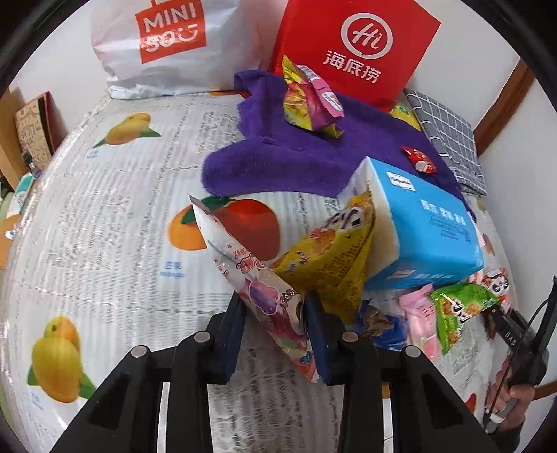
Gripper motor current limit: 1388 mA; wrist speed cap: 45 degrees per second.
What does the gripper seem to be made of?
Black plastic or rubber
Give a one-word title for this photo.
Snacks
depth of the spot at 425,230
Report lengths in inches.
Around 4.8in
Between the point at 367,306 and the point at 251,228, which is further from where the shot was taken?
The point at 251,228
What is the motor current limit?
The gripper motor current limit is 1388 mA.
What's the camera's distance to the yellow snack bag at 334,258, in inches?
Around 4.5in
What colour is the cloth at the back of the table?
The cloth at the back is purple.
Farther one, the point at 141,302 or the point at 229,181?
The point at 229,181
